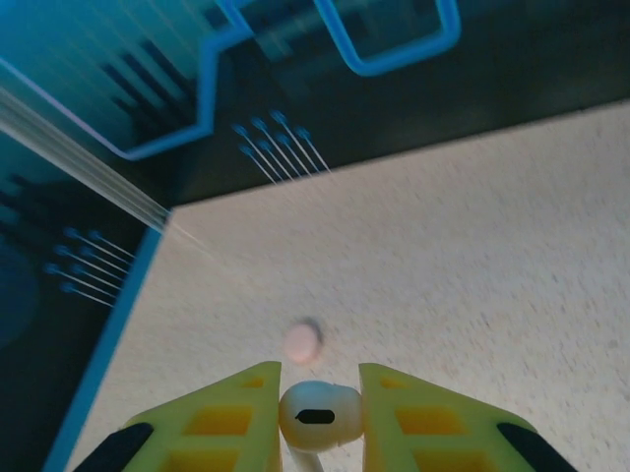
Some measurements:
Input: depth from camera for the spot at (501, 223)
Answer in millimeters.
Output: I'd say 441 millimeters.
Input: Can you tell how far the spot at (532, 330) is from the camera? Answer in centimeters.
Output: I'd say 36.9 centimeters.
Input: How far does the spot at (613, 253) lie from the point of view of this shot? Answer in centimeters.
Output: Approximately 36.9 centimeters.
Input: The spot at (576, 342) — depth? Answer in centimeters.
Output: The spot at (576, 342) sits about 34.6 centimeters away.
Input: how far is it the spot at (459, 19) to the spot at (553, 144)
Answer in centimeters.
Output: I'd say 18.8 centimeters.
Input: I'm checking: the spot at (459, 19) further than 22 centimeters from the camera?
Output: yep
